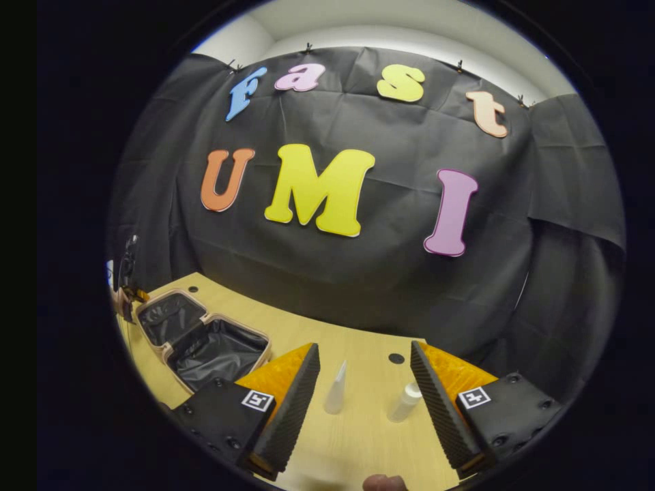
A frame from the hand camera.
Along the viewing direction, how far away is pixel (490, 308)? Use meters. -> It's roughly 0.658 m from the lens.
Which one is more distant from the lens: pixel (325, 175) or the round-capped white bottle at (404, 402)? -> Pixel (325, 175) is more distant.
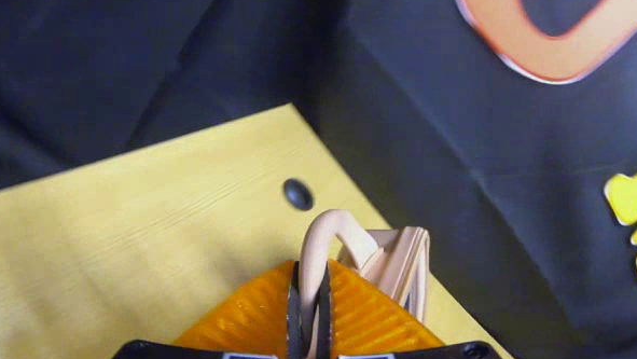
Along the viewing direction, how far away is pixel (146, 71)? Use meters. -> It's roughly 0.466 m from the lens.
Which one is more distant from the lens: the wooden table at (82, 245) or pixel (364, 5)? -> Pixel (364, 5) is more distant.
